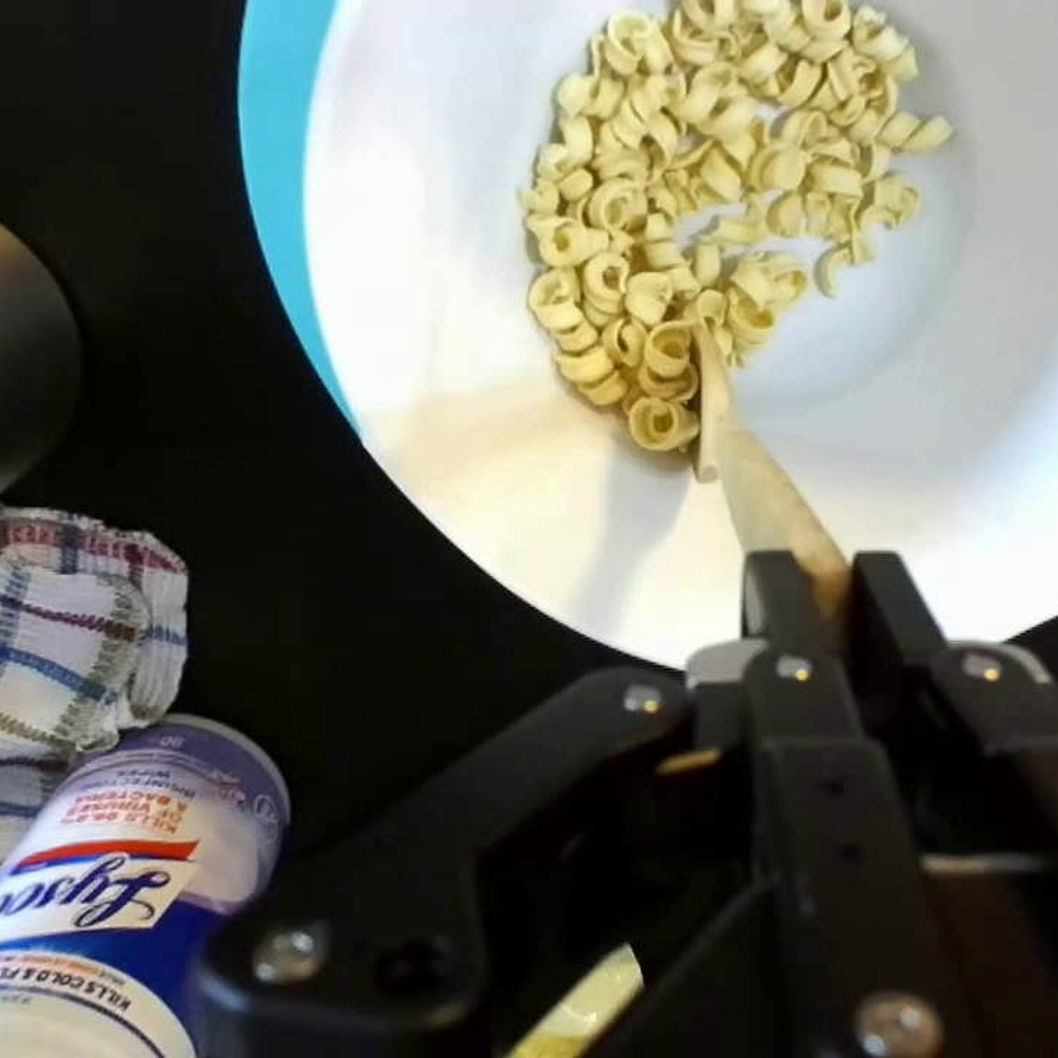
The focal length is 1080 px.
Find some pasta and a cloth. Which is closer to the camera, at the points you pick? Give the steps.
Pasta: at (654, 299), depth ≈ 41.7 cm
Cloth: at (21, 648), depth ≈ 49.7 cm
Comparison: 41.7 < 49.7
Answer: pasta
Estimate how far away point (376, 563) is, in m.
0.51
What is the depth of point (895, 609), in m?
0.15
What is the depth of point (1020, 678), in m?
0.13
